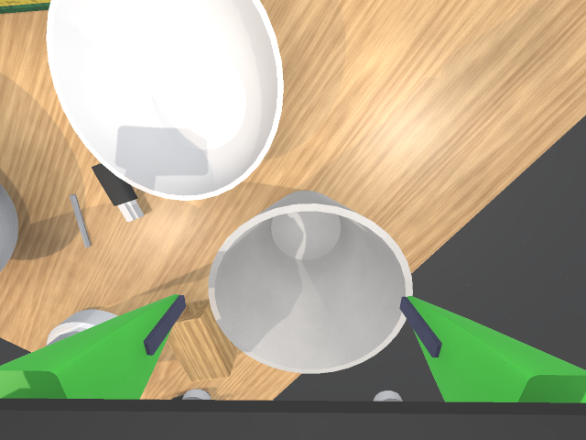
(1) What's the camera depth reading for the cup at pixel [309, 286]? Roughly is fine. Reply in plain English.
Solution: The cup at pixel [309, 286] appears at a camera distance of 16 cm.
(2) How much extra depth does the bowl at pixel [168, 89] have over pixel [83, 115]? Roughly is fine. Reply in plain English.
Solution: In this image, the bowl at pixel [168, 89] is behind pixel [83, 115] by roughly 2 cm.
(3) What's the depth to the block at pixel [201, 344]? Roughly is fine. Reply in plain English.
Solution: The camera sees the block at pixel [201, 344] at a depth of 20 cm.
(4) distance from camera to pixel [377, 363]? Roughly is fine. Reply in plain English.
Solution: Relative to the camera, pixel [377, 363] sits at a depth of 151 cm.
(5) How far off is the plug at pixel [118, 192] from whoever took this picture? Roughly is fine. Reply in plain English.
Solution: From where the picture was taken, the plug at pixel [118, 192] is about 17 cm away.
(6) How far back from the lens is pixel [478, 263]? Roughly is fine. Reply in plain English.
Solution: Measured from the camera, pixel [478, 263] is 123 cm away.
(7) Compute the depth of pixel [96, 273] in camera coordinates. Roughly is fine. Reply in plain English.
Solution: Pixel [96, 273] sits 21 cm from the camera.
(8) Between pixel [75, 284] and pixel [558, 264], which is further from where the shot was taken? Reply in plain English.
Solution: In terms of distance to the camera, between pixel [558, 264] and pixel [75, 284] the larger belongs to pixel [558, 264].
